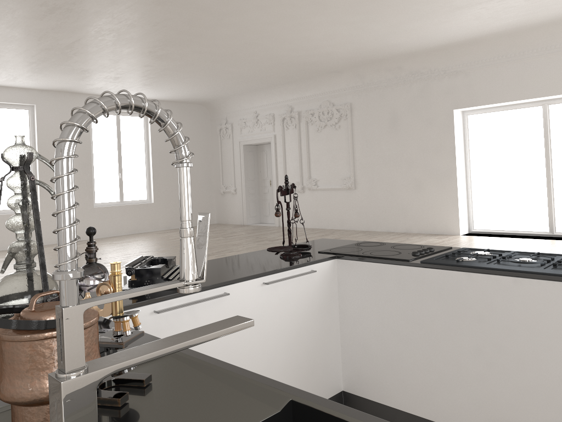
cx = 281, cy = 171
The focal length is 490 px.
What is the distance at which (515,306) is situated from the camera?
214 centimetres

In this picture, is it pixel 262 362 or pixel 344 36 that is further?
pixel 344 36

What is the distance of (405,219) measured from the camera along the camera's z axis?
35.7 ft

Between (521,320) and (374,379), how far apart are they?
91 cm

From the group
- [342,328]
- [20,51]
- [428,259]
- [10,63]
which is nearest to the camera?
[428,259]

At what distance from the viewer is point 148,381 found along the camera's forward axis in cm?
113

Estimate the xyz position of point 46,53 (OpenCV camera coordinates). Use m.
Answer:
(-4.23, -2.15, 8.77)

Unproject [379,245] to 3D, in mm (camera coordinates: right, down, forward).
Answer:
(624, 467, 3073)

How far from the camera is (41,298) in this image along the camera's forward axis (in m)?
1.59

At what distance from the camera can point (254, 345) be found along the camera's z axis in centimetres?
235

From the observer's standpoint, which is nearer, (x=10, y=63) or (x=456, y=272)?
(x=456, y=272)

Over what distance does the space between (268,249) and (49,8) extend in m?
5.67

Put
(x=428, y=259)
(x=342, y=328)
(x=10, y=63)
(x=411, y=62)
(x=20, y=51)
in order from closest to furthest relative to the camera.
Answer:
(x=428, y=259) < (x=342, y=328) < (x=20, y=51) < (x=10, y=63) < (x=411, y=62)

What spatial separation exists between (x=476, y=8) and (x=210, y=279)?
270 inches

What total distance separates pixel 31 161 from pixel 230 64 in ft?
29.3

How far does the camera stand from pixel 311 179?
12.7 meters

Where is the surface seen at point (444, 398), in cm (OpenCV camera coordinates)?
(80, 111, 238)

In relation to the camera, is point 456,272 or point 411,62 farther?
point 411,62

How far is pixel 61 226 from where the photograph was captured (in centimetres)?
52

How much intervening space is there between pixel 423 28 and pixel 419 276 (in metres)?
6.90

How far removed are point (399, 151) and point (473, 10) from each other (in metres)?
3.96

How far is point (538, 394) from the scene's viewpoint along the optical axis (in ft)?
6.82

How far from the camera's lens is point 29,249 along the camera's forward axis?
63.7 inches
